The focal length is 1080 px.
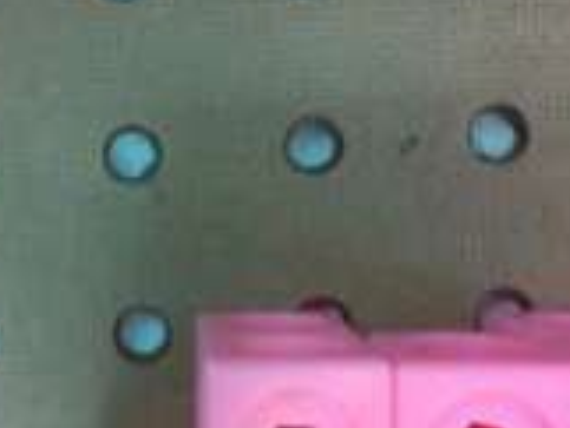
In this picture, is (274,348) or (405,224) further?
(405,224)

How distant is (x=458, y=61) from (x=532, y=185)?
0.064 ft

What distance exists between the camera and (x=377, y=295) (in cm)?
15.1

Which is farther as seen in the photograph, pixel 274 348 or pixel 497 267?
pixel 497 267

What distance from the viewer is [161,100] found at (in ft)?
0.485

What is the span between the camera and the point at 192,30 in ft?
0.485

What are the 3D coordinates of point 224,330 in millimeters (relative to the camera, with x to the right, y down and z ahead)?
(-7, 15, 135)

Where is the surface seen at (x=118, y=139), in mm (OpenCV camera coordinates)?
(-23, -10, 149)

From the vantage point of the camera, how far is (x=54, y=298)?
0.483 ft

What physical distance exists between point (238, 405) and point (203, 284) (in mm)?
37

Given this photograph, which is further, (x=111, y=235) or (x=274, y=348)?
(x=111, y=235)

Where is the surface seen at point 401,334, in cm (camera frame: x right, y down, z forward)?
(1.5, 1.6, 14.2)

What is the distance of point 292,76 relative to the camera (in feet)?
0.489

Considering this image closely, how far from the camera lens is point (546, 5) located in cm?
15.2

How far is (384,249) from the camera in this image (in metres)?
0.151

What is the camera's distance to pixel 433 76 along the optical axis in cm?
15.1

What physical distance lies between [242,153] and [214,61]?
0.013 m

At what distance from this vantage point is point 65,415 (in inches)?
5.83

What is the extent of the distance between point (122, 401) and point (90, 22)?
0.172 feet

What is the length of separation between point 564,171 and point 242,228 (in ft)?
0.145

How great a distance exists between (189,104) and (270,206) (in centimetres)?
1.8
